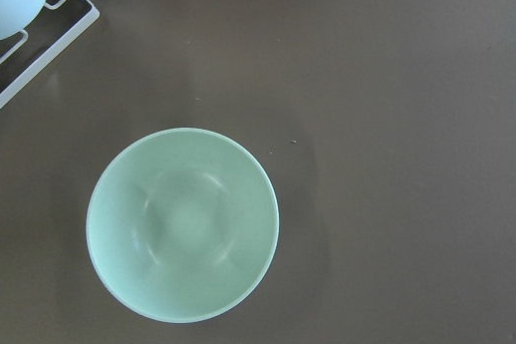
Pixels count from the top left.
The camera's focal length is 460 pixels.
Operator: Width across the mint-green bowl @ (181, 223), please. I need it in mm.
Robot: 135
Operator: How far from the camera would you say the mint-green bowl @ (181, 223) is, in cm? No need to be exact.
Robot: 38
